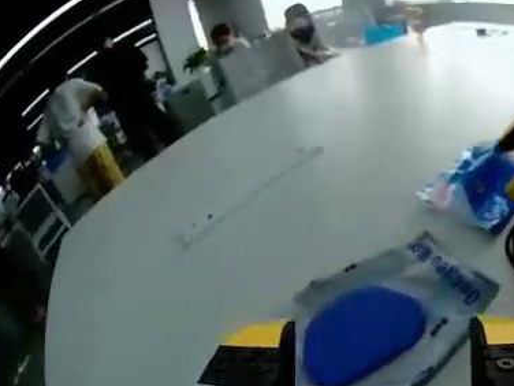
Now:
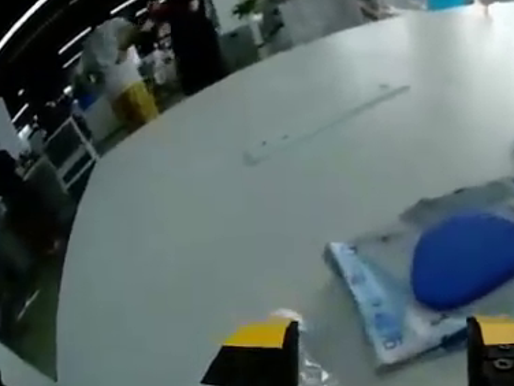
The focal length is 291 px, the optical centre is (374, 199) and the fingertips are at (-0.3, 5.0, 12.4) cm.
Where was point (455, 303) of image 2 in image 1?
[345, 381]
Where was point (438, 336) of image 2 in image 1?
out of view
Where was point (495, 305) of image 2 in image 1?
[383, 384]
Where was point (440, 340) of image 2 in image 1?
out of view
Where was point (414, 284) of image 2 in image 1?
[306, 366]
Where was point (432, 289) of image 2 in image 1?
[321, 371]
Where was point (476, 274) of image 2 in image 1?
[362, 354]
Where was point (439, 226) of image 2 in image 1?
[331, 306]
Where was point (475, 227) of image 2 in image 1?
[366, 304]
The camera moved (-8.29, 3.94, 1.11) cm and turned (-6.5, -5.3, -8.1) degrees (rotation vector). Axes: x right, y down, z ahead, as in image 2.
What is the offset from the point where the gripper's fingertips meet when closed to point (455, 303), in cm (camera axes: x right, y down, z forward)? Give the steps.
Match in image 1: (345, 381)
Lens distortion: too large to triangulate
Depth ≈ 19.6 cm
Right of the camera ≈ 5.9 cm
Down from the camera ≈ 7.5 cm
Offset = (right, down, depth) − fingertips = (5.9, 7.5, 19.6) − (-0.3, 5.0, 12.4) = (6.2, 2.5, 7.2) cm
Would closing now pinch that exact spot? no
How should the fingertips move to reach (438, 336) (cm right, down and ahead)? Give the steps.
Match in image 1: out of view, so can't triangulate
Depth ≈ 18.0 cm
Right of the camera ≈ 4.4 cm
Down from the camera ≈ 9.3 cm
Offset = (right, down, depth) − fingertips = (4.4, 9.3, 18.0) − (-0.3, 5.0, 12.4) = (4.7, 4.3, 5.6) cm
Would closing now pinch that exact spot? no
